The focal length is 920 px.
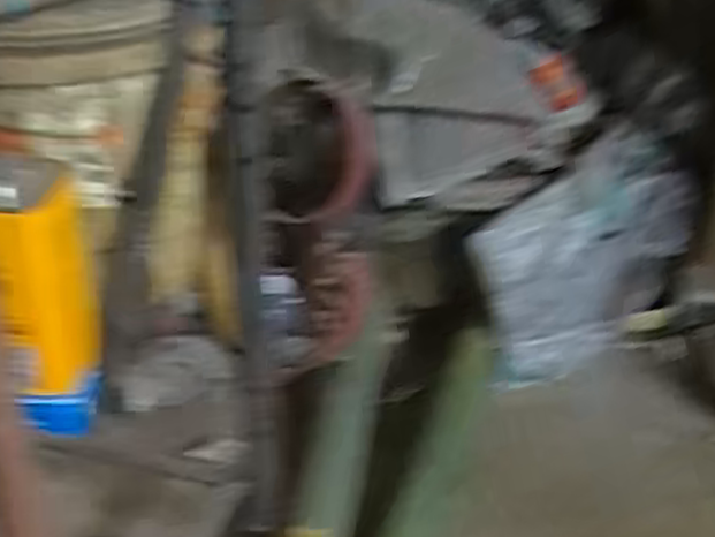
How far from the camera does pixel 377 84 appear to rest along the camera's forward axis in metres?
0.95

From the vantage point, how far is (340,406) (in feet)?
2.65

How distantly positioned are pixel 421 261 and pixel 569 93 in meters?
0.27

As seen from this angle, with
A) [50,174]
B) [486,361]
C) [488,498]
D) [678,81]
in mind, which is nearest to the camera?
[488,498]

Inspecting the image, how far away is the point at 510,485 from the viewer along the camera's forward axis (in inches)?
30.31

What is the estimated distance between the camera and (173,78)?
0.86 meters

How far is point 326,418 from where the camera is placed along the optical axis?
80.9 centimetres

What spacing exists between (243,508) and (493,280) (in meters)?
0.35

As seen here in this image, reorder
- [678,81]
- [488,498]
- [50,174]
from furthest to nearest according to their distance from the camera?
[678,81] → [50,174] → [488,498]

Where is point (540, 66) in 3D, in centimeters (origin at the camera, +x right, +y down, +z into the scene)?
(20.9, -23.1, 104.9)

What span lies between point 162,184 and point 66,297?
156 mm

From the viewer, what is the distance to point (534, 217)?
0.92 m

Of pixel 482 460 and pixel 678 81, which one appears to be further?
pixel 678 81

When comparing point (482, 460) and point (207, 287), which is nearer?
point (482, 460)

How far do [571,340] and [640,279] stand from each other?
12.2 centimetres

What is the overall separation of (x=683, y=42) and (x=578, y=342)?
0.40 meters

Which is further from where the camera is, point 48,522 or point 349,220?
point 349,220

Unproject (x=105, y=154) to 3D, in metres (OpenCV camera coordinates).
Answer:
(-0.236, -0.106, 0.855)

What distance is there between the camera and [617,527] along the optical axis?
0.75 m

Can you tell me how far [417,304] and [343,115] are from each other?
23.9 cm

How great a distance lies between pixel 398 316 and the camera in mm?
1044

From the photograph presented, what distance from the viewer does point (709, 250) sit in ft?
3.38

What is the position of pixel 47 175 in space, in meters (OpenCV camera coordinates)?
(-0.289, -0.086, 0.850)
